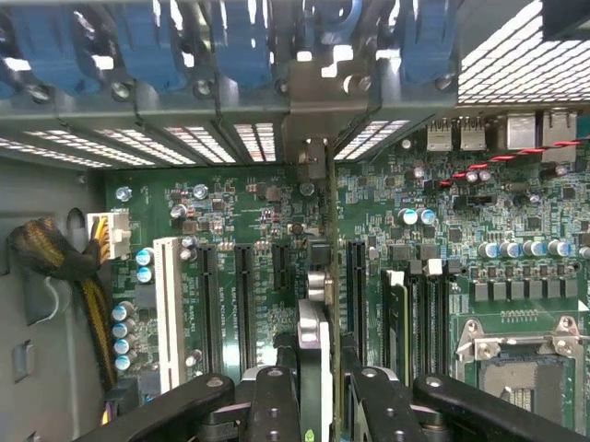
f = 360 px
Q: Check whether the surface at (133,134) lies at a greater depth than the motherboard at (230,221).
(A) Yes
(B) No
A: (B) No
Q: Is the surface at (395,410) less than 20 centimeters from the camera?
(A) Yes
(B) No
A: (A) Yes
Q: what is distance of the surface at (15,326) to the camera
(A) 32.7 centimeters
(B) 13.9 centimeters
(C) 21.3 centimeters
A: (B) 13.9 centimeters
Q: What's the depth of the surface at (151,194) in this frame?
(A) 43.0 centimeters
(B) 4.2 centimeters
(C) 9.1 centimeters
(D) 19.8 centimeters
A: (D) 19.8 centimeters
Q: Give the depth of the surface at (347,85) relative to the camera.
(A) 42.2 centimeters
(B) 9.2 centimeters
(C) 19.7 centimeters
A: (B) 9.2 centimeters
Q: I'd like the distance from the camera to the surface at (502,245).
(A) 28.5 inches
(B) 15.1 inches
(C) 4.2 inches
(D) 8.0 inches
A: (D) 8.0 inches
